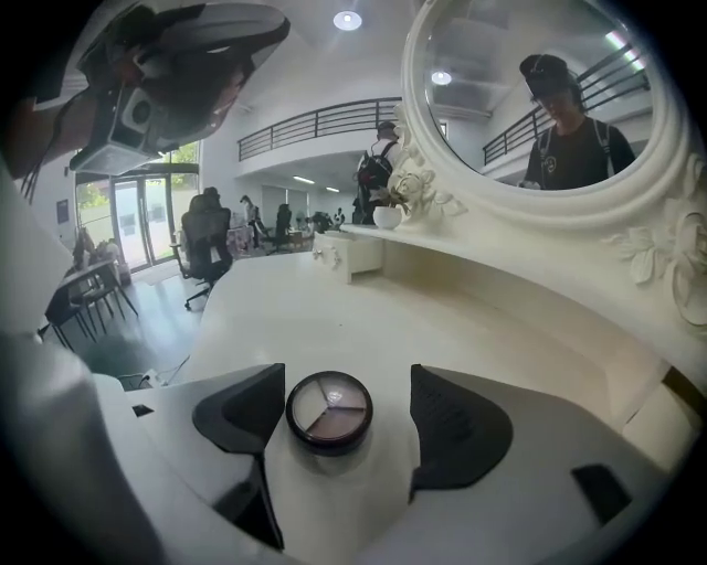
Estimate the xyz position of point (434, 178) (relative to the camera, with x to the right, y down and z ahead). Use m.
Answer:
(0.172, -0.212, 0.282)

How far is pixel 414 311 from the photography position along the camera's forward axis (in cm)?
20.8

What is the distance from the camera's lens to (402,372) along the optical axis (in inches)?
4.76

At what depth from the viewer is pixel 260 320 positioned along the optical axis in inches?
7.15

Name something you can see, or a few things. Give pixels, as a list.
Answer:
- round eyeshadow compact (329,411)

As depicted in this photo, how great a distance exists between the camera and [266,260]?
0.438m

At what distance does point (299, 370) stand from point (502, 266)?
20.9cm

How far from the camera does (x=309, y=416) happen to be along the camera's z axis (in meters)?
0.083

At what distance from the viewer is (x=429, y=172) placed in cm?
28.9

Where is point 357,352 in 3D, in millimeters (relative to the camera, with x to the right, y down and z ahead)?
(7, 63, 142)

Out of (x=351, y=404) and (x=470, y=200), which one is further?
(x=470, y=200)

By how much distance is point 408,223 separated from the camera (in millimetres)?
362

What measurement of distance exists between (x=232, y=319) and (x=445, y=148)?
0.461 m

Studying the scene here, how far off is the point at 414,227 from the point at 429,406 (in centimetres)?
36.5

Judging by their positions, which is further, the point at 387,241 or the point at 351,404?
the point at 387,241

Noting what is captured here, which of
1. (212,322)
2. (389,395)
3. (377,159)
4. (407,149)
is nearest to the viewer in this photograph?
(389,395)

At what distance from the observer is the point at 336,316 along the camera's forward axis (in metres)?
0.196

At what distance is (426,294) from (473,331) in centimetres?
10.1
